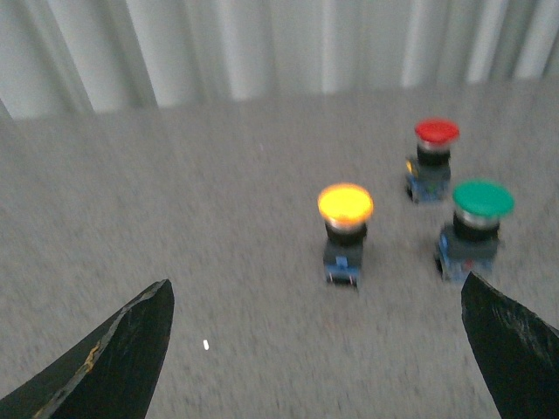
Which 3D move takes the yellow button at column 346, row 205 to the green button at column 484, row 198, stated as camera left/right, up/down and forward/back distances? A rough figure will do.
9cm to the right; 0cm up; 1cm back.

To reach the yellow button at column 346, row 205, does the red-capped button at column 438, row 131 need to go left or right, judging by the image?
Left.

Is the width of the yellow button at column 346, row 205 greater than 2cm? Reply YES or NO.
YES.

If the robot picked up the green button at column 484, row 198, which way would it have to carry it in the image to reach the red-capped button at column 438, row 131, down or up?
Up.

